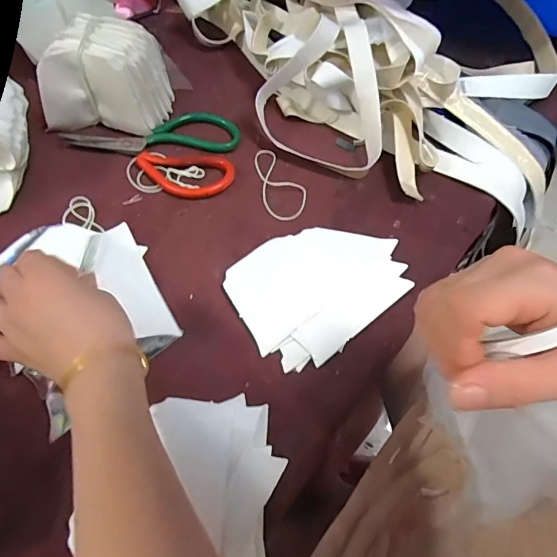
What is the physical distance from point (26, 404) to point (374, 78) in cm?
44.6

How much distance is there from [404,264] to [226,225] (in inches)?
7.05

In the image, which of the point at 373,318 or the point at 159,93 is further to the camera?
the point at 159,93

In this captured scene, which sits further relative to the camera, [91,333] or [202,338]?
[202,338]

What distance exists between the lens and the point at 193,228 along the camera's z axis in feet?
1.388

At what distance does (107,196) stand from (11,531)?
29.6 cm

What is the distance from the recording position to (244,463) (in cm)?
32.0

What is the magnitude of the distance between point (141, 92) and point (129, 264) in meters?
0.188

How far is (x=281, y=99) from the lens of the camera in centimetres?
50.5

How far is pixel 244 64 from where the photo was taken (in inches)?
21.60

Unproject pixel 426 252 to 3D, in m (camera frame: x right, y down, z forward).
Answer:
(0.148, -0.026, 0.426)

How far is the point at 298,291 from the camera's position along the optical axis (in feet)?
1.296

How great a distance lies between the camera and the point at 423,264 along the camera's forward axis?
0.419 metres

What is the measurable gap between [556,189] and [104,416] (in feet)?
4.979

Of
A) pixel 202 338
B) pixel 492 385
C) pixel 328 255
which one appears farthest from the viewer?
pixel 328 255

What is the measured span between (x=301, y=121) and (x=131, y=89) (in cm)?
19.0

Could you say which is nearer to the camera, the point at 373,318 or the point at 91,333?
the point at 91,333

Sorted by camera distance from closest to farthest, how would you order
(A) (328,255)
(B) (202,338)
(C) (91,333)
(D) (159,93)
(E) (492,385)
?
(E) (492,385), (C) (91,333), (B) (202,338), (A) (328,255), (D) (159,93)

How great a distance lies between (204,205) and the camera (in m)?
0.436

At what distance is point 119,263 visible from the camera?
384 millimetres

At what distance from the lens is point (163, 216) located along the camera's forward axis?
428 mm

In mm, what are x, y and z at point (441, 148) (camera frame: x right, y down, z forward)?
(190, -152, 497)

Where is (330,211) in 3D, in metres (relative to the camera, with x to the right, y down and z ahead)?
(0.055, -0.070, 0.446)
